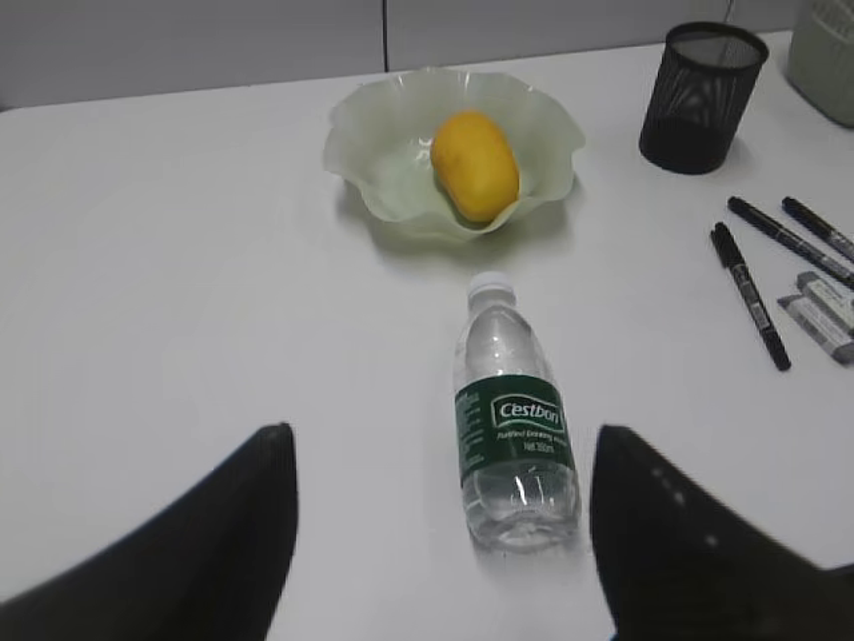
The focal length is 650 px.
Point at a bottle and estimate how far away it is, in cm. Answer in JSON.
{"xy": [517, 468], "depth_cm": 33.2}
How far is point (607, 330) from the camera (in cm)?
46.1
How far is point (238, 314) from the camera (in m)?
0.466
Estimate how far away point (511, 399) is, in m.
0.355
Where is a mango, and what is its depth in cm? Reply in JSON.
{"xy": [473, 159], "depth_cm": 51.2}
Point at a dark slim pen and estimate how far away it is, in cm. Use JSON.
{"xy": [793, 207], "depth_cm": 54.3}
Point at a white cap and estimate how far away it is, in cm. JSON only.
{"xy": [487, 281], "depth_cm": 42.9}
